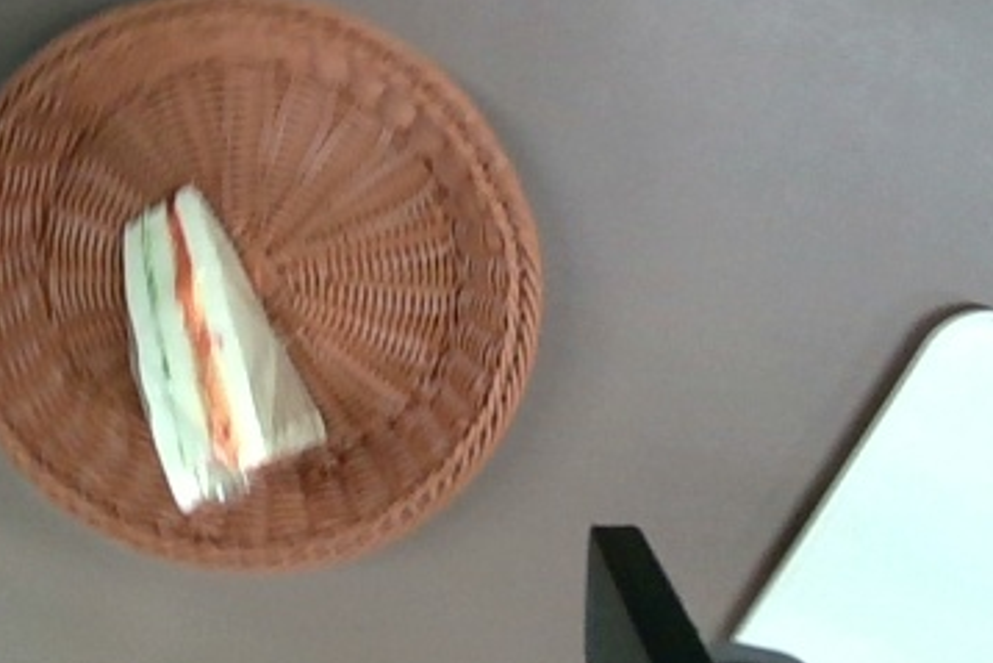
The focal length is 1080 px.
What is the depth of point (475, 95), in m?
0.55
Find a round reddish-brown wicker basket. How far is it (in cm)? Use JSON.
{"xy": [370, 201], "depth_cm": 54.4}
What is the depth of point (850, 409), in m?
0.58
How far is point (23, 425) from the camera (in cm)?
54.2
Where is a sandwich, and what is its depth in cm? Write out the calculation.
Pixel: (223, 392)
Opposite edges: (137, 379), (266, 314)
Size in pixels = √((266 - 137)² + (379 - 314)²) = 144 px
True size ≈ 6.7 cm
Distance = focal length · true size / size in pixels = 1080 · 6.7 / 144 = 50.2 cm
